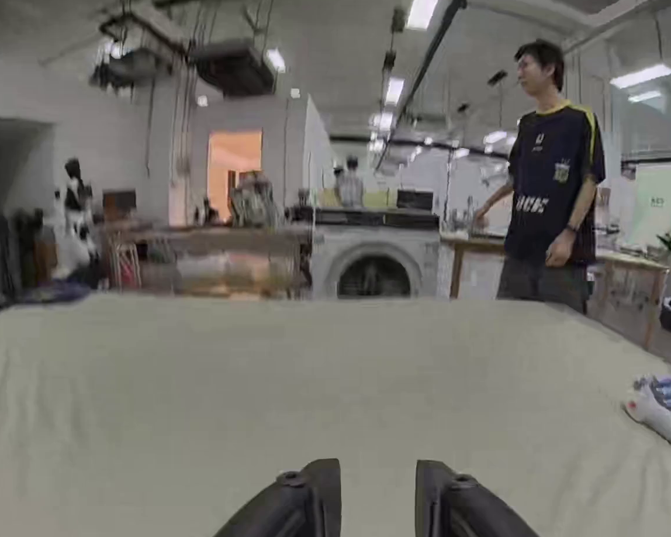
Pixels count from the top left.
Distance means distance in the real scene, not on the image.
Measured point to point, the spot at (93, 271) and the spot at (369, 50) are 7.9 m apart.
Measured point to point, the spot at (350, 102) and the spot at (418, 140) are 2.1 m apart.
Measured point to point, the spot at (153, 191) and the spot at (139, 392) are 6.3 m apart.
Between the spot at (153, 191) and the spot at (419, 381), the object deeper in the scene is the spot at (153, 191).
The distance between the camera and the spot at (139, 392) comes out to 0.5 m.
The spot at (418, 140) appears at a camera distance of 8.6 m.
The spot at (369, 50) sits 7.5 m from the camera.
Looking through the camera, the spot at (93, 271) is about 3.2 m away.
